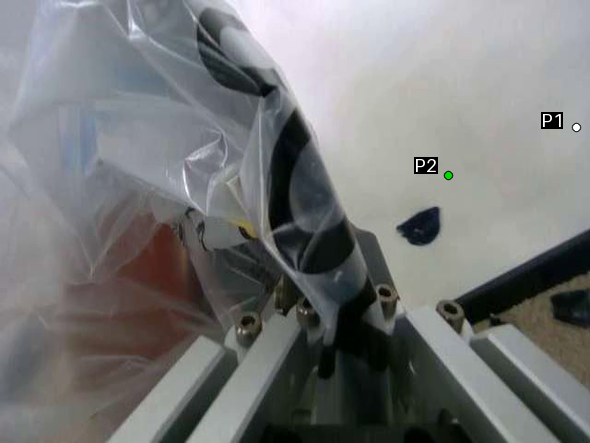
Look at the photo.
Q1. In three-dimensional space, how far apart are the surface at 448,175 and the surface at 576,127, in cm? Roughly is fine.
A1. around 14cm

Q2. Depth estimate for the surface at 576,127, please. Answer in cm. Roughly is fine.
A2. around 36cm

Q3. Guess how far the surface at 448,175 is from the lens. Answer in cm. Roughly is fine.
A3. around 42cm

